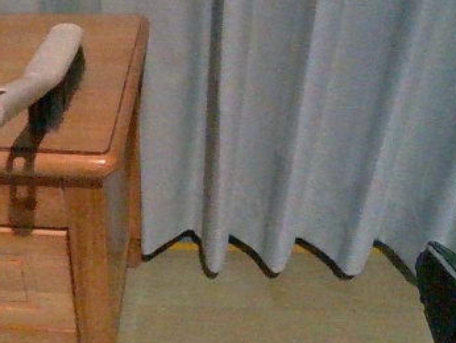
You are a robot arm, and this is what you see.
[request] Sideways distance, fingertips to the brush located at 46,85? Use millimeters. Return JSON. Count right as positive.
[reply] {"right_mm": -105}
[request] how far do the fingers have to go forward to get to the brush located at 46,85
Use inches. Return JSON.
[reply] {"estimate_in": 13.5}
